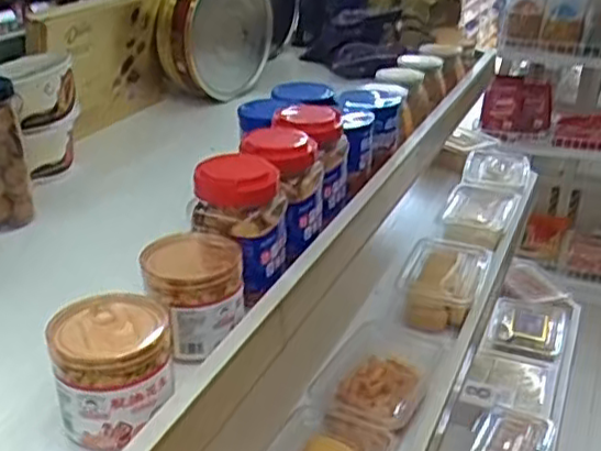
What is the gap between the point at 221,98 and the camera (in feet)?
5.216

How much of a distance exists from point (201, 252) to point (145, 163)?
0.611m

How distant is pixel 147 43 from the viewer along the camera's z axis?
5.214ft

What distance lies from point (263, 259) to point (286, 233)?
0.067 m

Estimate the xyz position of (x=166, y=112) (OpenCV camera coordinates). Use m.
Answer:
(-0.263, -0.221, 1.426)

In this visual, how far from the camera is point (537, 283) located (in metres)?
1.964

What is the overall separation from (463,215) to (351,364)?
47.1 centimetres

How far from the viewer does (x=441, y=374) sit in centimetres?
107.7

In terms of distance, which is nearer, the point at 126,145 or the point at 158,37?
the point at 126,145

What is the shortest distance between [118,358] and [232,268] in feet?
0.559

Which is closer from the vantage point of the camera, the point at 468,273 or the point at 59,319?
the point at 59,319

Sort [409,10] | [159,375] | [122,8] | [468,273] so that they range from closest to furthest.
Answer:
[159,375] < [468,273] < [122,8] < [409,10]

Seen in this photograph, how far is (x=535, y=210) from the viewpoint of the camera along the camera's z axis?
2814 millimetres

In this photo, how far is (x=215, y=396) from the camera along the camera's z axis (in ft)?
2.250

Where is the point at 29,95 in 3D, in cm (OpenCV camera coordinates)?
(-43.4, -20.8, 115.7)

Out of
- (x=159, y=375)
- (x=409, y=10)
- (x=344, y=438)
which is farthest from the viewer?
(x=409, y=10)

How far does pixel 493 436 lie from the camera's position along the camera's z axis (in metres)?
1.465

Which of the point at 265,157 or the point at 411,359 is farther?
the point at 411,359

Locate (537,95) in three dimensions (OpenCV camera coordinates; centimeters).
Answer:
(86.8, -47.6, 269.5)

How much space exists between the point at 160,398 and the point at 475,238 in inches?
38.97

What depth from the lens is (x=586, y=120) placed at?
2338mm

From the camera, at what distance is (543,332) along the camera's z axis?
174.4 centimetres

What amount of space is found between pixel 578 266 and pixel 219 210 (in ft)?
7.032
